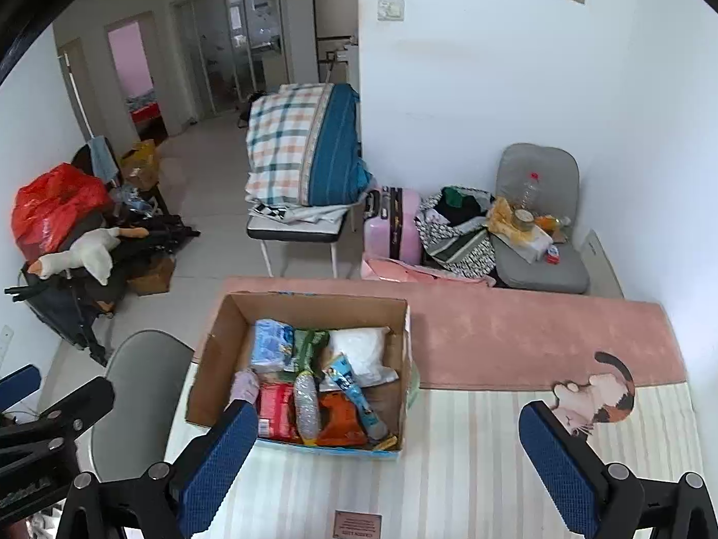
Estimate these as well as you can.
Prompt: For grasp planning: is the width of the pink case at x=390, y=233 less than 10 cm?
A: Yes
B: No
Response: B

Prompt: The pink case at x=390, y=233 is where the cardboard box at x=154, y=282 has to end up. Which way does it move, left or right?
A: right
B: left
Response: A

